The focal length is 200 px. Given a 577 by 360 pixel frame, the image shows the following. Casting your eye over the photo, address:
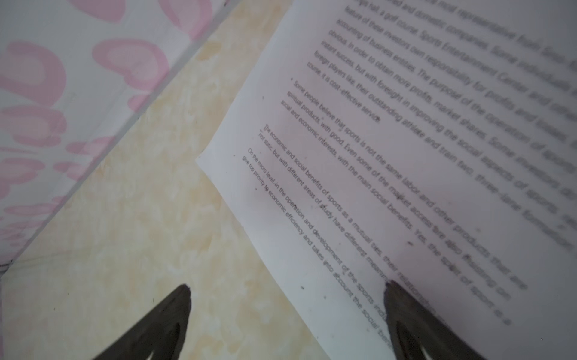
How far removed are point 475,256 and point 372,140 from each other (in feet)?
0.20

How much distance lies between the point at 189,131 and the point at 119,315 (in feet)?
0.67

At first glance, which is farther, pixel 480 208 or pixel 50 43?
pixel 50 43

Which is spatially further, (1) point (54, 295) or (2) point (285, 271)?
(1) point (54, 295)

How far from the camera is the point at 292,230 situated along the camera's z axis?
122mm

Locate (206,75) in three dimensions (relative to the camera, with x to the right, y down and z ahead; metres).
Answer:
(-0.065, -0.081, 0.165)

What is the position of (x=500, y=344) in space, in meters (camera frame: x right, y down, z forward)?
(0.083, 0.059, 0.078)

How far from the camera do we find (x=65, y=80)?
0.636ft

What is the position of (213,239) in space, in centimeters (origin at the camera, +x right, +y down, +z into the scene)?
(-5.5, 4.2, 15.3)

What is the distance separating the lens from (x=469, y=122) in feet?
0.28

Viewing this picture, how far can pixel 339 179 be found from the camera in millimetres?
110

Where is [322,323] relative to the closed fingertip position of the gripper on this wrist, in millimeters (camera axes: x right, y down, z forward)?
(21, 23, 17)

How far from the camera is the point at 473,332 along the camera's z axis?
8.1 centimetres

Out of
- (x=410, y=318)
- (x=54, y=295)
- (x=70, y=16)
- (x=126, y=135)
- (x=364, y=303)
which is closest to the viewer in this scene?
(x=410, y=318)

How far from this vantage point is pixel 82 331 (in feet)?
0.85

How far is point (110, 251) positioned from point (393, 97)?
0.31 m

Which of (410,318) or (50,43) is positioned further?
(50,43)

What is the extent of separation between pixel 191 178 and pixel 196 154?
0.065 ft

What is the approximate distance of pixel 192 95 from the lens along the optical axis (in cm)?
17.3

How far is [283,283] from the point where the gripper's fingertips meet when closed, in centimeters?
3.0

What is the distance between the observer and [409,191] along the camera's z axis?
9.4cm

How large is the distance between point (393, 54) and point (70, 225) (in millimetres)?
431

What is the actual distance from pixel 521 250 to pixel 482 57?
7.3 cm

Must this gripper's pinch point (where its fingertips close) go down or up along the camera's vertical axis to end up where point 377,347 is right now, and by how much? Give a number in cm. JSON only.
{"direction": "down", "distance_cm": 2.5}

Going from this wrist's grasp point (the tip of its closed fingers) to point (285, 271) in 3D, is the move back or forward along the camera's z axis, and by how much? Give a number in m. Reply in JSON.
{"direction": "forward", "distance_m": 0.029}

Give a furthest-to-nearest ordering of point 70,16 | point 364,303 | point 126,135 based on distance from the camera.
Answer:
1. point 126,135
2. point 70,16
3. point 364,303

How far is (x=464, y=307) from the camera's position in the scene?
0.08 m
